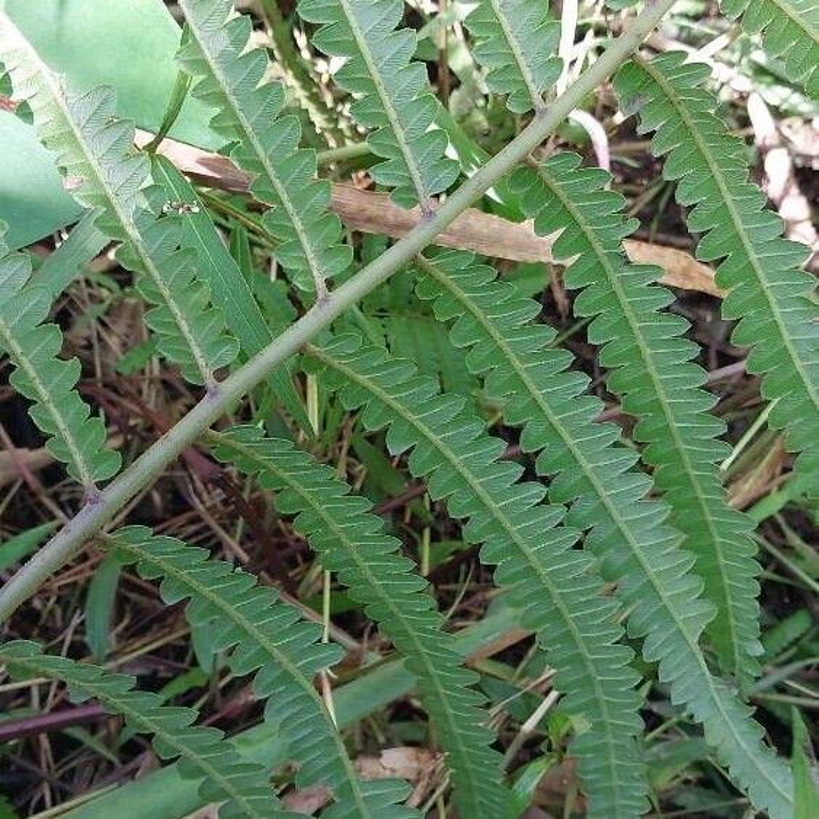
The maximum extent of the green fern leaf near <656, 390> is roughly 12.5 cm.
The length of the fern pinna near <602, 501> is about 14.9 cm.
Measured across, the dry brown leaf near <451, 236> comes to 1.2 cm.
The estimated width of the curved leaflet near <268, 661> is 2.0 cm.
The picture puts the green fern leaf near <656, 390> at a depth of 37.0 cm.
